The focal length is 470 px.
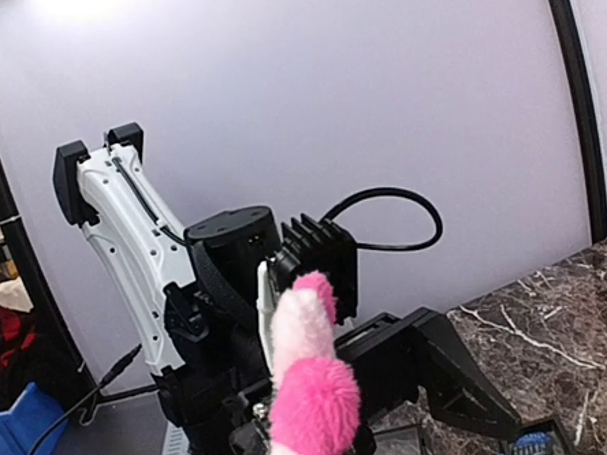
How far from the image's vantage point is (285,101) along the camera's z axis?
2.254 ft

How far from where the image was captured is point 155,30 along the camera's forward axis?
635 mm

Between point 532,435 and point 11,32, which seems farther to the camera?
point 11,32

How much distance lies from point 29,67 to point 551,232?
0.958 m

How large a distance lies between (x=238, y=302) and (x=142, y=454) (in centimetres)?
46.1

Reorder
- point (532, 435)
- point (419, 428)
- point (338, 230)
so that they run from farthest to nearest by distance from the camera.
1. point (419, 428)
2. point (532, 435)
3. point (338, 230)

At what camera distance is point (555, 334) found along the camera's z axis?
1.910ft

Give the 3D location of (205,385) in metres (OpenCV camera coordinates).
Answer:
(-0.110, 0.180, 0.503)

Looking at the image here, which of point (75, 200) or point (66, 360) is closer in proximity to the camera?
point (75, 200)

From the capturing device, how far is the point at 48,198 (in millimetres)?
676

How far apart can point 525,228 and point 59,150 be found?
75.2 cm

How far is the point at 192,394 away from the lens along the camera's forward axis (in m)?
0.495

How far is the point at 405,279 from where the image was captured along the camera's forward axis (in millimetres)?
775

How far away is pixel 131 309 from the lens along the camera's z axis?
1.666ft

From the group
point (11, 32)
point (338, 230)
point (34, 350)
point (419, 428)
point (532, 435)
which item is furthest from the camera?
point (34, 350)

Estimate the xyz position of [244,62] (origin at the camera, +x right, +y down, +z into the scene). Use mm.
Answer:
(-89, -246, 664)

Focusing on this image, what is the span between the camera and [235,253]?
0.896ft

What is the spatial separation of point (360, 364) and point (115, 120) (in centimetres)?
58.1

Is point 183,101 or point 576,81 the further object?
point 576,81

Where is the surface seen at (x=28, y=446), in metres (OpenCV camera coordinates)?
(-0.416, 0.336, 0.574)

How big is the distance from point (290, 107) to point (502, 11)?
0.411m

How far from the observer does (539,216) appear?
790mm

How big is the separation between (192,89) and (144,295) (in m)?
0.332
